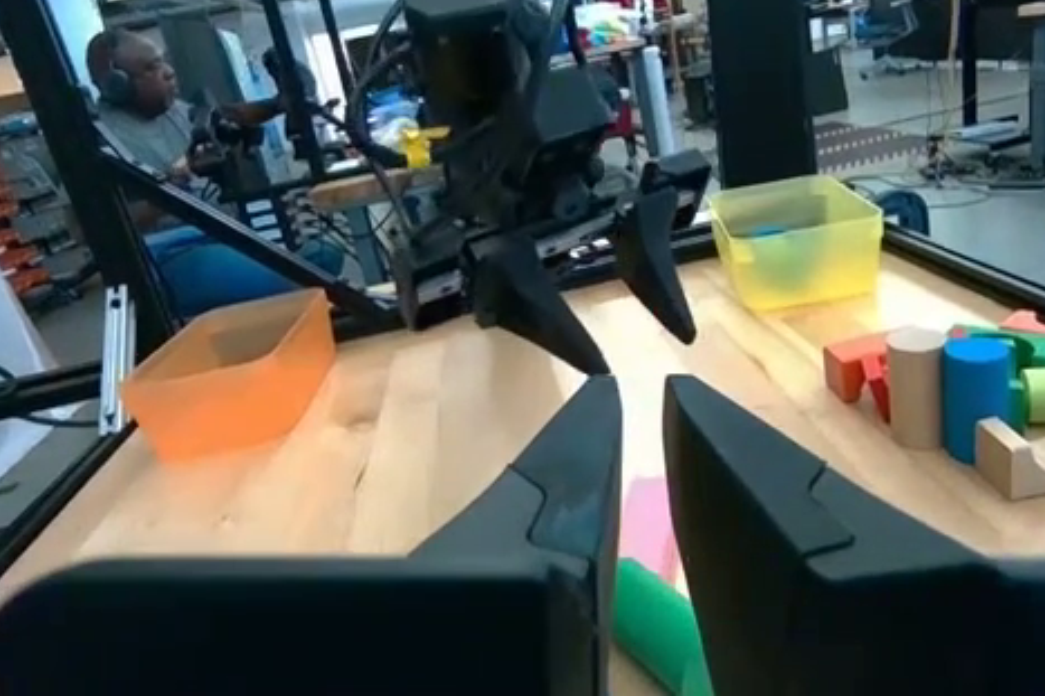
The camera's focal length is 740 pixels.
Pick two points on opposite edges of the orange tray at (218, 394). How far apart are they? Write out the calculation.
Actual span: about 18.4 cm
Edges: (126, 404), (335, 352)
Apparent span = sqrt((335 - 126)^2 + (404 - 352)^2) = 215 px
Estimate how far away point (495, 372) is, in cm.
61.2
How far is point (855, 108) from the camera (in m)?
4.392
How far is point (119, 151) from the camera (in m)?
0.681
